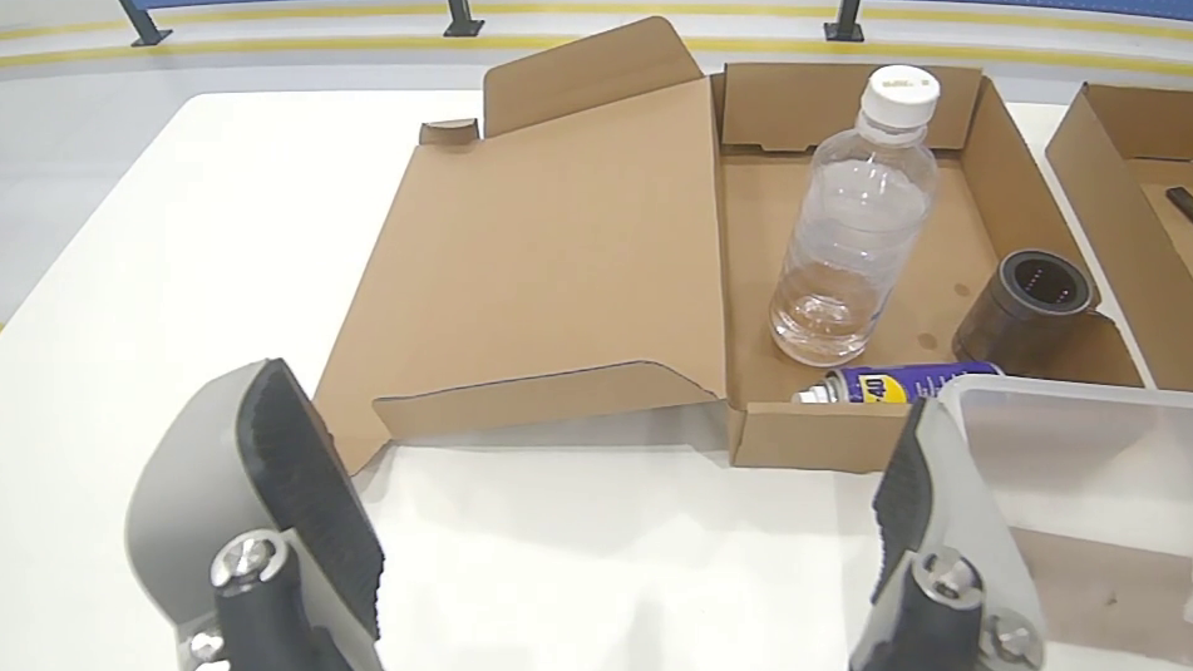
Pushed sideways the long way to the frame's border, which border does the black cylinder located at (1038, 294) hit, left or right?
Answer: left
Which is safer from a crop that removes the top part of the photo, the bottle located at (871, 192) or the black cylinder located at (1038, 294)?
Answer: the black cylinder
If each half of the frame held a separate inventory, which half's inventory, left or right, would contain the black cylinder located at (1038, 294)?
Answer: right
